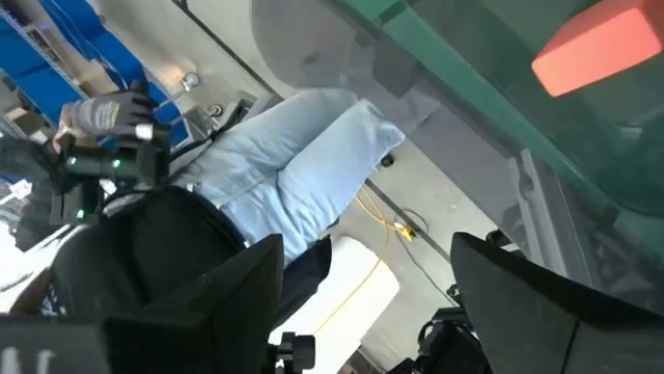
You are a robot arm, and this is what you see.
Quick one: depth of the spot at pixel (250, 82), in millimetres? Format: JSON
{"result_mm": 2115}
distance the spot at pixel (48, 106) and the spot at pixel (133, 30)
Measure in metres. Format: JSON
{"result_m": 0.967}
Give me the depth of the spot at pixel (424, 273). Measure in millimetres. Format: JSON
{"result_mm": 2226}
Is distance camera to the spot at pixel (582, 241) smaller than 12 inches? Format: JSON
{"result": true}
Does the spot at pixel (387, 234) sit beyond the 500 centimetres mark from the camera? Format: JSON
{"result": false}
